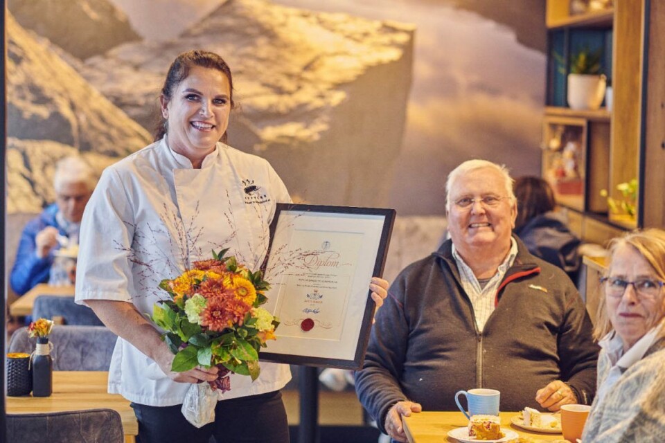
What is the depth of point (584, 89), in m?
5.12
